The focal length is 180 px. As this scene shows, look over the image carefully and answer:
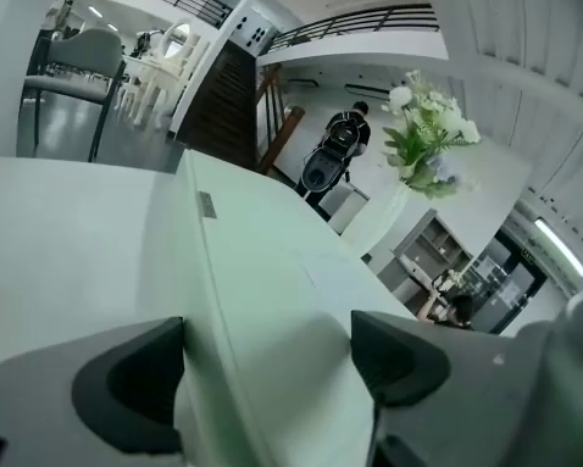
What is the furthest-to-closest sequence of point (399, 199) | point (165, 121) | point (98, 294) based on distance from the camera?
point (165, 121)
point (399, 199)
point (98, 294)

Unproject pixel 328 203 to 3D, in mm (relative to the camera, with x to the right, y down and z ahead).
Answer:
(704, -570, 3445)

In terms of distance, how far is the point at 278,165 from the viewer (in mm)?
4242

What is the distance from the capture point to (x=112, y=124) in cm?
122.9

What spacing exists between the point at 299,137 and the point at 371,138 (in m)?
1.645

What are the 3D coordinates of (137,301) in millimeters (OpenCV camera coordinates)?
(-104, 48, 96)

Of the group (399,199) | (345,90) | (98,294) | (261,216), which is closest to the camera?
(98,294)

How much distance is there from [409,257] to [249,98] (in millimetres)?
3969

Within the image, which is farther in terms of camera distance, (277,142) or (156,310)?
(277,142)

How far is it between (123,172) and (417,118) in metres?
0.450

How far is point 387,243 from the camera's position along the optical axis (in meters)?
2.646

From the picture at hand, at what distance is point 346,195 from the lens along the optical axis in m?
3.207

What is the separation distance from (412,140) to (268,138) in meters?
3.025

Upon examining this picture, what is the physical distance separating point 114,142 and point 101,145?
0.182 m

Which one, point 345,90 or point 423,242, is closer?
point 423,242

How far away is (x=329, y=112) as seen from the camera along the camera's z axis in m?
3.491

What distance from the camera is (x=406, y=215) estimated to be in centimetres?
249.7

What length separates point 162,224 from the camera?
166mm

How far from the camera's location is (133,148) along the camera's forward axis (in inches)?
47.62

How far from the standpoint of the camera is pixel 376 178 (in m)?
2.872

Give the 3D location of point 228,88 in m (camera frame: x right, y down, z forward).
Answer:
(-1.108, -2.770, 2.796)

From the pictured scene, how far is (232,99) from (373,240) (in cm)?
366.9

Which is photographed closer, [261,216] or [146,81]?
[261,216]
